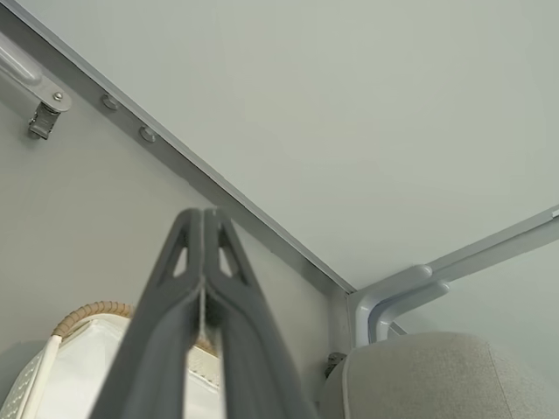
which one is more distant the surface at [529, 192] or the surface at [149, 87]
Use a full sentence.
In terms of distance to the camera, between the surface at [529, 192] and the surface at [149, 87] the larger belongs to the surface at [529, 192].
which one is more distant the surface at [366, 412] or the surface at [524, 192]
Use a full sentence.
In terms of distance to the camera, between the surface at [366, 412] and the surface at [524, 192] the larger belongs to the surface at [524, 192].
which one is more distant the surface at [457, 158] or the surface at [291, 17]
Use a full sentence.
In terms of distance to the camera, between the surface at [457, 158] and the surface at [291, 17] the larger belongs to the surface at [457, 158].
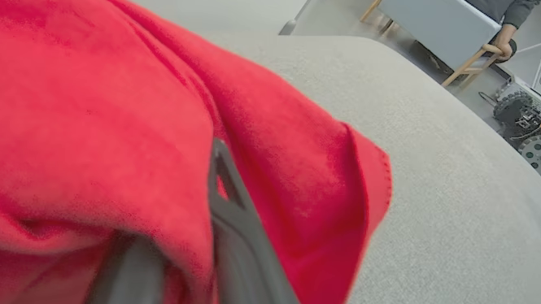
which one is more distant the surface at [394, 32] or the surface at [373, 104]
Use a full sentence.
In terms of distance to the camera, between the surface at [394, 32] and the surface at [373, 104] the larger belongs to the surface at [394, 32].
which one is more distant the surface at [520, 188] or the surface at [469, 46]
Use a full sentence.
In terms of distance to the camera, between the surface at [520, 188] and the surface at [469, 46] the larger belongs to the surface at [469, 46].
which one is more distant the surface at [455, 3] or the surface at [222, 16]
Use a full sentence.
In terms of distance to the camera, between the surface at [455, 3] and the surface at [222, 16] the larger belongs to the surface at [455, 3].
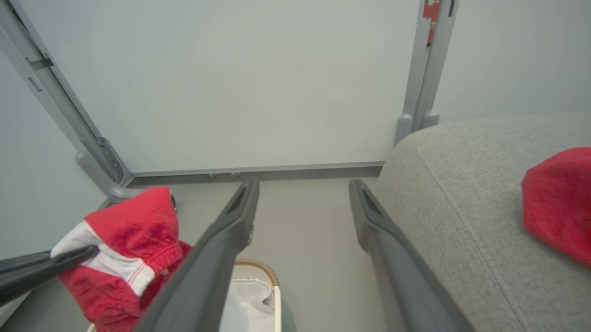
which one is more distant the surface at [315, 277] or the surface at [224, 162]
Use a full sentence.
In terms of distance to the camera, between the surface at [315, 277] and the surface at [224, 162] the larger belongs to the surface at [224, 162].
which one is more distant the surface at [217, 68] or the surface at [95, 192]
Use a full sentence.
In terms of distance to the camera, between the surface at [217, 68] and the surface at [95, 192] the larger belongs to the surface at [95, 192].
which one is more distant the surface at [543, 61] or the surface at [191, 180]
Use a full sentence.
In terms of distance to the camera, between the surface at [543, 61] and the surface at [191, 180] the larger belongs to the surface at [191, 180].
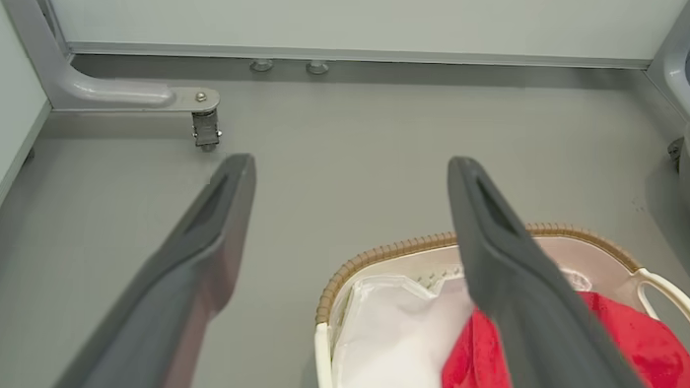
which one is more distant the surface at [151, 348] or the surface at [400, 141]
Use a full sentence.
In terms of distance to the camera, between the surface at [151, 348] and the surface at [400, 141] the larger belongs to the surface at [400, 141].
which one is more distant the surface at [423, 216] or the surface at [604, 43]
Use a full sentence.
In terms of distance to the camera, between the surface at [423, 216] and the surface at [604, 43] the larger belongs to the surface at [604, 43].
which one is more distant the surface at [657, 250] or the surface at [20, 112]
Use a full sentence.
In terms of distance to the camera, between the surface at [657, 250] and the surface at [20, 112] the larger belongs to the surface at [657, 250].
